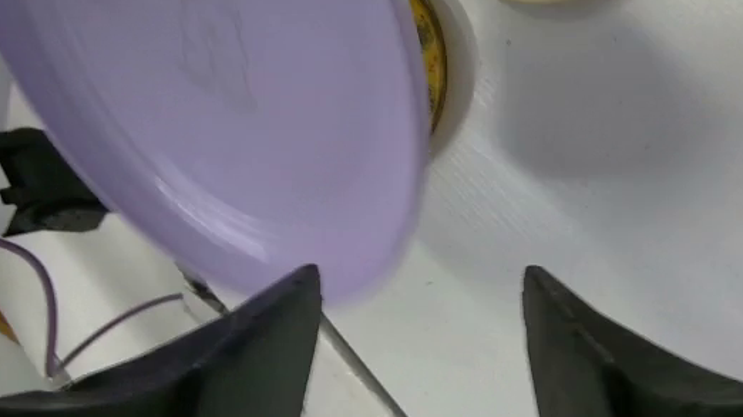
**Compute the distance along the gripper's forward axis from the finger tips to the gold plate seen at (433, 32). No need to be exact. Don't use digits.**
twenty-three centimetres

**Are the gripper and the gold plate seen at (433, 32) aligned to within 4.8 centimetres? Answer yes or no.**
no

